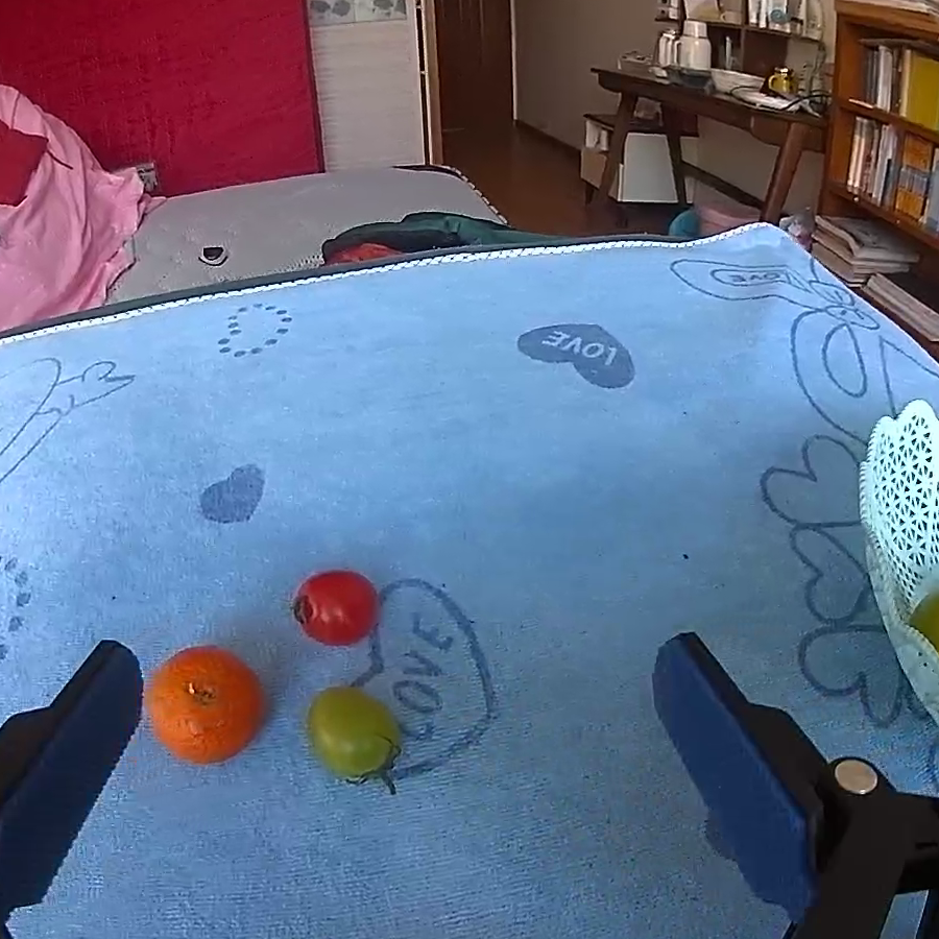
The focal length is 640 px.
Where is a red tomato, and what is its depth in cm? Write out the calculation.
Location: (337, 607)
Edges: (292, 608), (378, 608)
Apparent span = 378 - 292 = 86 px
Physical span ~ 3.1 cm
Depth = focal length * physical span / apparent span = 640 * 3.1 / 86 = 23.1 cm
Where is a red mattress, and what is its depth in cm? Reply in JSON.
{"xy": [140, 4], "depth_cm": 221.5}
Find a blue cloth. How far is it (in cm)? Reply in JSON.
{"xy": [574, 456], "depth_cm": 30.2}
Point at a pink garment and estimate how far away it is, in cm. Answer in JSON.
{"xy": [58, 254], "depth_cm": 129.6}
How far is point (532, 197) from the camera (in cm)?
306.8
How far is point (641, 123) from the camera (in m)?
2.414
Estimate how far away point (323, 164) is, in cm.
296.1
